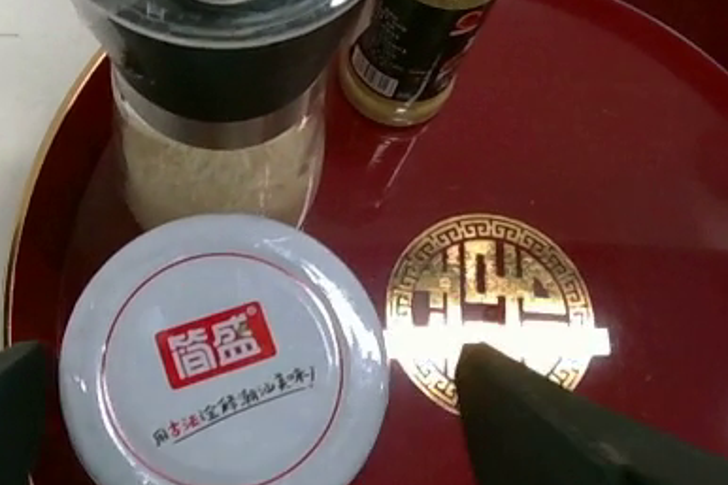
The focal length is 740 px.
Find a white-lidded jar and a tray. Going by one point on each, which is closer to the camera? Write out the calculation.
White-lidded jar: at (225, 353), depth: about 13.7 cm
Tray: at (645, 187), depth: about 26.0 cm
Comparison: 13.7 < 26.0
Closer: white-lidded jar
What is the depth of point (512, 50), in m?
0.271
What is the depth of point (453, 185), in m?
0.254
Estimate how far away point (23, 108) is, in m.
0.253
